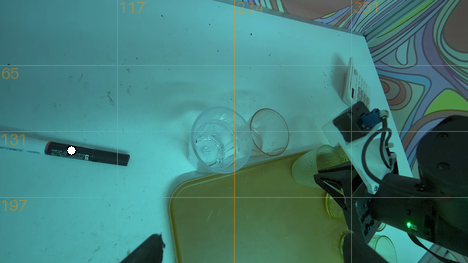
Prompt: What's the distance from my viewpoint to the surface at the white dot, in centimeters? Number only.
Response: 22.4

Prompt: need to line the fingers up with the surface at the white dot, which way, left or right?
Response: left

